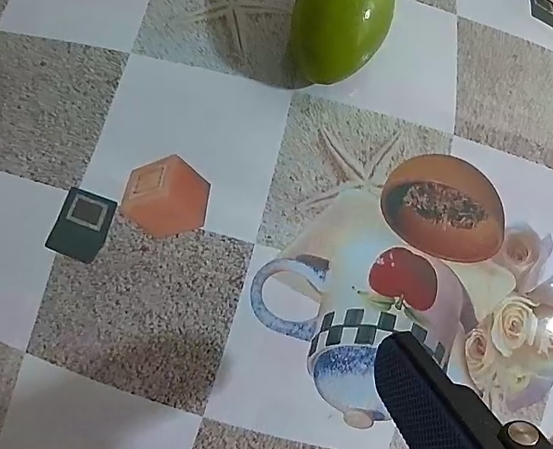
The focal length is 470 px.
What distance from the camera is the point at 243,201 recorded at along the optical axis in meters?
0.16

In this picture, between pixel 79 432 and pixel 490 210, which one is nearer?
pixel 79 432

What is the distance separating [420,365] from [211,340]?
76 millimetres

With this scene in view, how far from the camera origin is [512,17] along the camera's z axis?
19.4cm

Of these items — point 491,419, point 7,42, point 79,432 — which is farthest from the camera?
point 7,42

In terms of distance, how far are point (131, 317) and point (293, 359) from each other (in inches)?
2.25

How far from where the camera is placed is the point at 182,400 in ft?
0.48

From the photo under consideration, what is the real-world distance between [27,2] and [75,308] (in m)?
0.14

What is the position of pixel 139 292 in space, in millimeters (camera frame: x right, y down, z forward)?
(-46, 24, 154)

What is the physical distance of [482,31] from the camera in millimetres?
190

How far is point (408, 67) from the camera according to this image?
181mm

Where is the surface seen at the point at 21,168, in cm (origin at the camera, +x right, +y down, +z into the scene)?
(-9.7, -2.1, 15.9)

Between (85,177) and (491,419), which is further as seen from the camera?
(85,177)

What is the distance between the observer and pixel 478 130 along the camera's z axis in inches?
7.01

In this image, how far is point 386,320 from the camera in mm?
160

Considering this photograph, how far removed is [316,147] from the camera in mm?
171

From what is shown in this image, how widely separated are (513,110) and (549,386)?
115 mm

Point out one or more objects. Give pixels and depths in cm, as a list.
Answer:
- loose green fruit (341, 14): 14.9 cm
